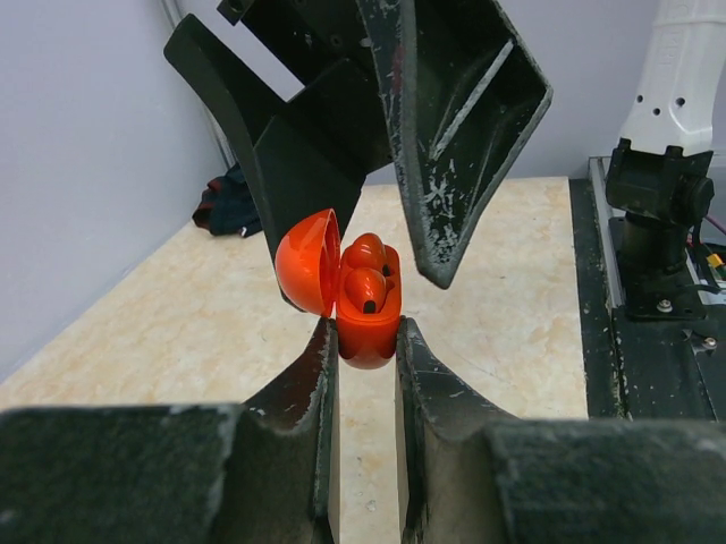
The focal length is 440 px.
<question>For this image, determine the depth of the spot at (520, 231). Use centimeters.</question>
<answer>around 62.6 centimeters</answer>
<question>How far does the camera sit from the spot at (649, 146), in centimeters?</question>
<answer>around 41.5 centimeters</answer>
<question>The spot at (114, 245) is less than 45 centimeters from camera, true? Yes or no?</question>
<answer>no</answer>
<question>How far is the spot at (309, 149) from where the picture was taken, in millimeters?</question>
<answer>around 192 millimeters</answer>
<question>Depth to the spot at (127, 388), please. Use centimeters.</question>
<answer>around 52.3 centimeters</answer>
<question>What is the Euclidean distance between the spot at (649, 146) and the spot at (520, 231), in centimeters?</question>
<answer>around 22.6 centimeters</answer>
